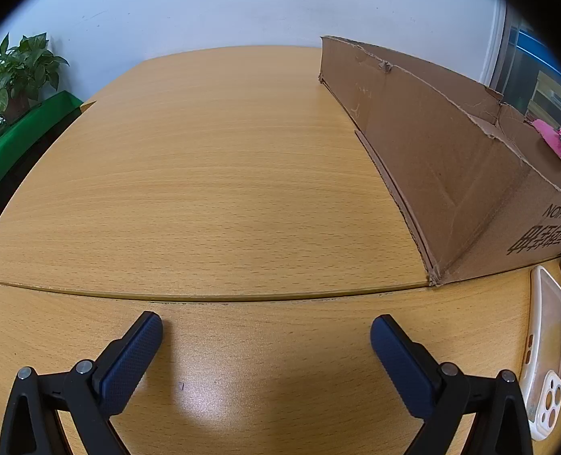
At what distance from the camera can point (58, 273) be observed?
11.1cm

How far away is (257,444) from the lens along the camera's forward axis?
7.1cm

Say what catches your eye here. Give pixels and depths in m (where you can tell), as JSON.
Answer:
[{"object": "cardboard box", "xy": [445, 155], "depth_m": 0.106}, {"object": "wooden desk", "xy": [203, 189], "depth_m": 0.162}, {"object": "clear phone case", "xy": [545, 349]}]

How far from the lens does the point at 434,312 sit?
0.371ft

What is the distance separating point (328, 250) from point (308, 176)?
0.210ft

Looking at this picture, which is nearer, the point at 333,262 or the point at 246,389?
the point at 246,389

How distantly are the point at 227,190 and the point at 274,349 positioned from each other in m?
0.106

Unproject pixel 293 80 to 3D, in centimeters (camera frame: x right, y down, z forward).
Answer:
(2.2, -22.3, 32.9)

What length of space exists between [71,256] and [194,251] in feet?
0.304

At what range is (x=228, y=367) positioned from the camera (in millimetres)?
94

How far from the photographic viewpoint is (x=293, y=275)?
125mm

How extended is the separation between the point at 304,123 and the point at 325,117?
0.030m

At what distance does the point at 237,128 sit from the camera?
0.218 m

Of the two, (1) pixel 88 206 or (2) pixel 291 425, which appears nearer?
(2) pixel 291 425

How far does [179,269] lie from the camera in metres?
0.122

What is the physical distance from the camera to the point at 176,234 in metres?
0.137

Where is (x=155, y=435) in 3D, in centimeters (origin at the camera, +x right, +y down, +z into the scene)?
(-5.3, 9.0, 6.8)

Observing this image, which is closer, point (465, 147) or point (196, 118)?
point (465, 147)
